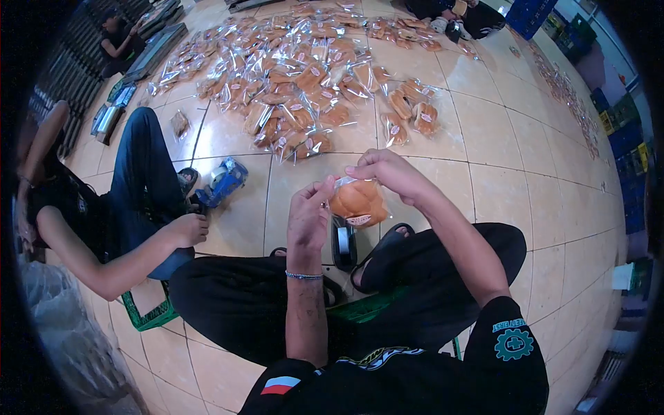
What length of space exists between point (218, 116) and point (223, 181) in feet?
1.203

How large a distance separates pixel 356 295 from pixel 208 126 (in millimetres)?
940

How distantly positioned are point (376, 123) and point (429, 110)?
23.0 centimetres

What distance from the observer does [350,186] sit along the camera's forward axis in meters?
0.340

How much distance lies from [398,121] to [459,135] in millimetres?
291

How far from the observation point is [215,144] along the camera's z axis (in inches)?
30.46

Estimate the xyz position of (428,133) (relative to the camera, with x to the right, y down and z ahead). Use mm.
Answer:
(351, -279, 749)

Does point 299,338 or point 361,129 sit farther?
point 361,129

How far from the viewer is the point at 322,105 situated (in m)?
0.767

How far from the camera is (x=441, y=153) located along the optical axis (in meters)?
0.777

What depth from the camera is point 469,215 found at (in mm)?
721

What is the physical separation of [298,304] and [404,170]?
0.876 ft

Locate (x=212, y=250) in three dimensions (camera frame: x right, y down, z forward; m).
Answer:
(-0.442, 0.162, 0.637)

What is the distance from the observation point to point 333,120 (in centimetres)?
78.1

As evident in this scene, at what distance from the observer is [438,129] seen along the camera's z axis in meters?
0.774

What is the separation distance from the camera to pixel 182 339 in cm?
59.8

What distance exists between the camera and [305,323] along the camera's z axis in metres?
0.310

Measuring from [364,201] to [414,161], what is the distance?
0.509 meters

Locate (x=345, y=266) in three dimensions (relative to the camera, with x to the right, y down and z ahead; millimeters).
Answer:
(20, 178, 599)
